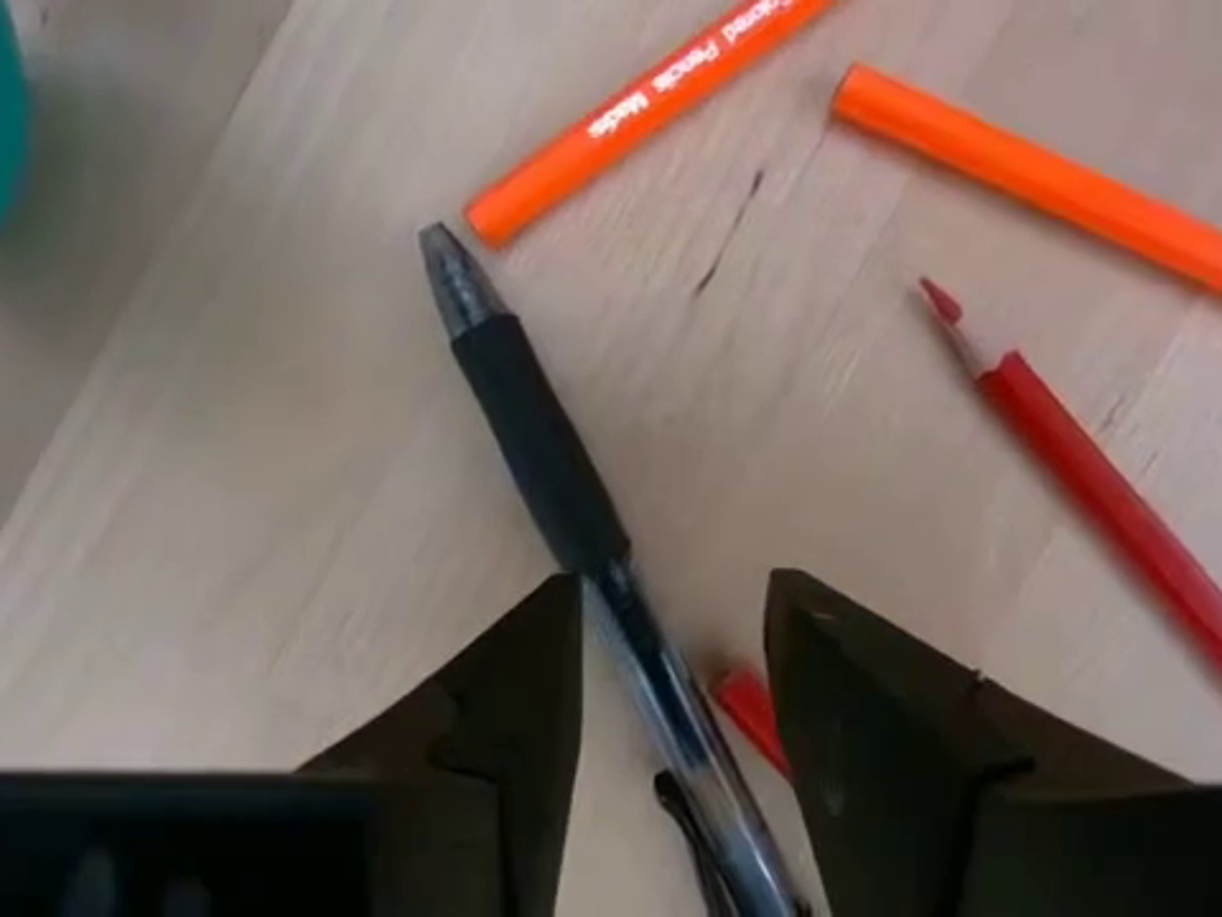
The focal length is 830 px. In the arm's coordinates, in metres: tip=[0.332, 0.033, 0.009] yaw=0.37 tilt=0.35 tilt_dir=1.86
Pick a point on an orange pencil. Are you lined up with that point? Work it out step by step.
Orange pencil: at (599, 143)
Going straight down, the gripper lands at: (647, 598)
Offset right in the picture ≈ -0.008 m
Offset up in the picture ≈ 0.065 m
Picture right, in the arm's axes = (cos(yaw), sin(yaw)) = (cos(0.37), sin(0.37)) = (0.932, 0.362)
Picture up, in the arm's axes = (-sin(yaw), cos(yaw)) = (-0.362, 0.932)
Move = offset right · picture right + offset up · picture up = -0.008 · (0.932, 0.362) + 0.065 · (-0.362, 0.932) = (-0.031, 0.058) m
New position = tip + move = (0.332, 0.033) + (-0.031, 0.058) = (0.301, 0.091) m
Length of the move = √((-0.031)² + 0.058²) = 0.066 m
Lined up (within 0.02 m)? 0.066 ≥ 0.02, so no
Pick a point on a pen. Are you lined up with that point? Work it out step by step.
Pen: at (553, 469)
Going straight down, the gripper lands at: (647, 598)
Offset right in the picture ≈ -0.014 m
Offset up in the picture ≈ 0.018 m
Picture right, in the arm's axes = (cos(yaw), sin(yaw)) = (cos(0.37), sin(0.37)) = (0.932, 0.362)
Picture up, in the arm's axes = (-sin(yaw), cos(yaw)) = (-0.362, 0.932)
Move = offset right · picture right + offset up · picture up = -0.014 · (0.932, 0.362) + 0.018 · (-0.362, 0.932) = (-0.020, 0.012) m
New position = tip + move = (0.332, 0.033) + (-0.020, 0.012) = (0.312, 0.045) m
Length of the move = √((-0.020)² + 0.012²) = 0.023 m
Lined up (within 0.02 m)? 0.023 ≥ 0.02, so no
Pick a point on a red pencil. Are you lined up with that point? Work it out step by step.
Red pencil: at (1210, 620)
Going straight down, the gripper lands at: (647, 598)
Offset right in the picture ≈ 0.084 m
Offset up in the picture ≈ -0.004 m
Picture right, in the arm's axes = (cos(yaw), sin(yaw)) = (cos(0.37), sin(0.37)) = (0.932, 0.362)
Picture up, in the arm's axes = (-sin(yaw), cos(yaw)) = (-0.362, 0.932)
Move = offset right · picture right + offset up · picture up = 0.084 · (0.932, 0.362) + (-0.004) · (-0.362, 0.932) = (0.080, 0.027) m
New position = tip + move = (0.332, 0.033) + (0.080, 0.027) = (0.412, 0.060) m
Length of the move = √(0.080² + 0.027²) = 0.084 m
Lined up (within 0.02 m)? 0.084 ≥ 0.02, so no
